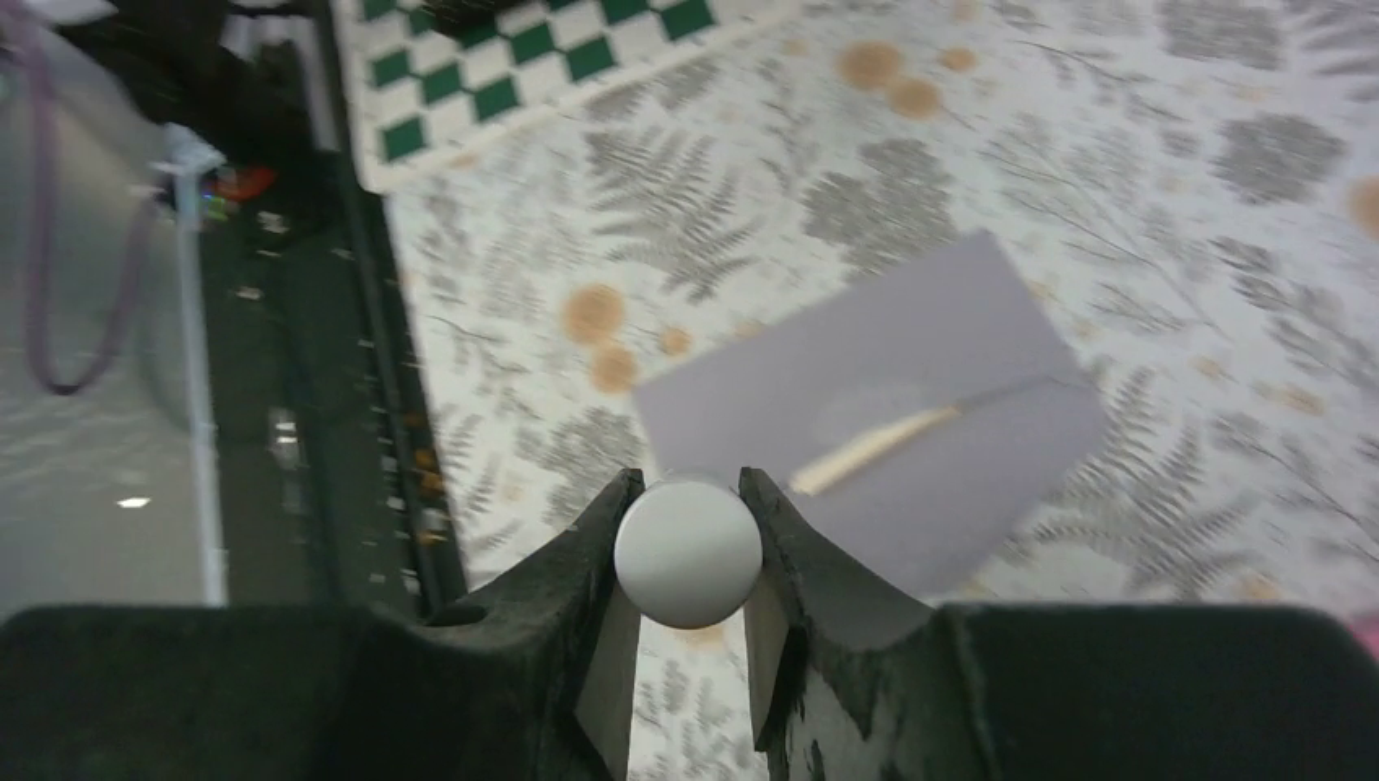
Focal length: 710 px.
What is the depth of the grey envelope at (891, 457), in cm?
37.6
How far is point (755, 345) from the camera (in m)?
0.399
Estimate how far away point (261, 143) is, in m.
0.507
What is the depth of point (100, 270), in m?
0.530
